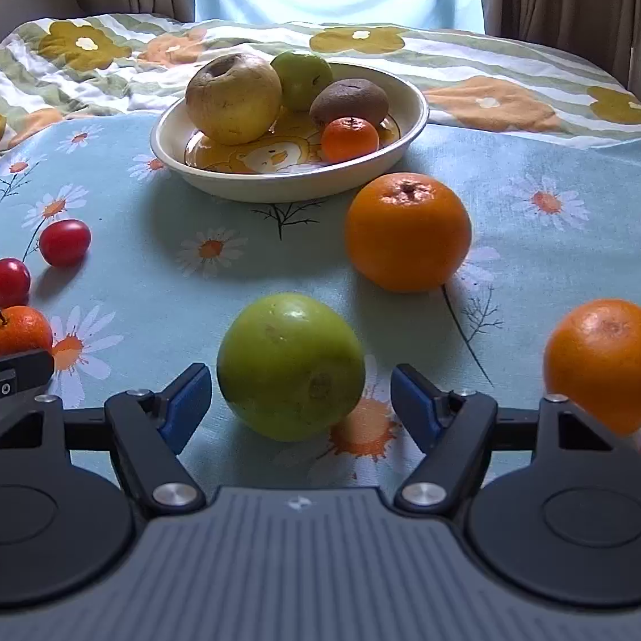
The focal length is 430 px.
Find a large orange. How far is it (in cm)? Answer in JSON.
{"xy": [408, 232], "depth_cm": 17.7}
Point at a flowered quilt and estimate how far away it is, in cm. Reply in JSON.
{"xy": [95, 70], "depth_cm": 104.9}
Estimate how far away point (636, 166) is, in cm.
26.5
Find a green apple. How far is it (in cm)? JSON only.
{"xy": [290, 365], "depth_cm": 11.7}
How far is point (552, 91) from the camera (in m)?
0.770
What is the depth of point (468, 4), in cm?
123.5
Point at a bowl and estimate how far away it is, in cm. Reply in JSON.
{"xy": [293, 189], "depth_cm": 23.4}
